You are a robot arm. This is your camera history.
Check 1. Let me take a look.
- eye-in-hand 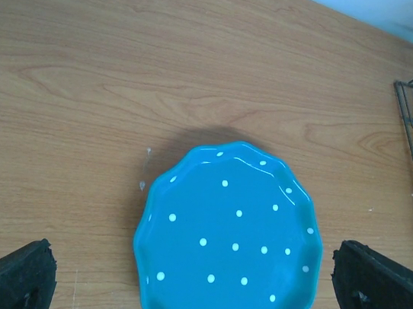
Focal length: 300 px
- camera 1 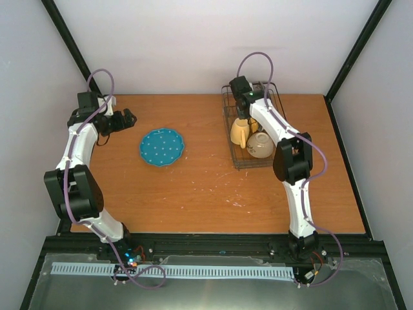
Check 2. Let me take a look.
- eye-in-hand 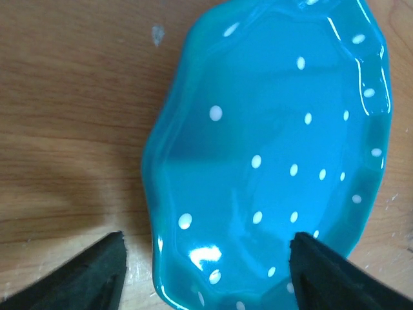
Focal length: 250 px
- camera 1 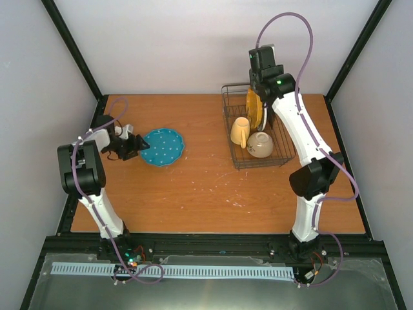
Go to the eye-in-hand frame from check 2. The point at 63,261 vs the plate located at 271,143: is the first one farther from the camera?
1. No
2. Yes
1
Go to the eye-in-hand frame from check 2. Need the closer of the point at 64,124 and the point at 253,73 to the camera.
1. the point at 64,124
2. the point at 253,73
1
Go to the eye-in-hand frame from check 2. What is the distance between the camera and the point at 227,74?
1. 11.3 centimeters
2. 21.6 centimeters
1
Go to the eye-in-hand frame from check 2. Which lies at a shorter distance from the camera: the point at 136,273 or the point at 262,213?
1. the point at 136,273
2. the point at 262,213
1
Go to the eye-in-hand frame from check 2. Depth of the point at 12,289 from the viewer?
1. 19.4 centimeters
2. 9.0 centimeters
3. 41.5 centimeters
2
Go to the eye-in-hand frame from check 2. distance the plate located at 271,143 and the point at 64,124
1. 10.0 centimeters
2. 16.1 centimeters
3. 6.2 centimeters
1
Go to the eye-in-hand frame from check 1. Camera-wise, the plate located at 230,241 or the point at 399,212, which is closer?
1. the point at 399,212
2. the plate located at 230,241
2
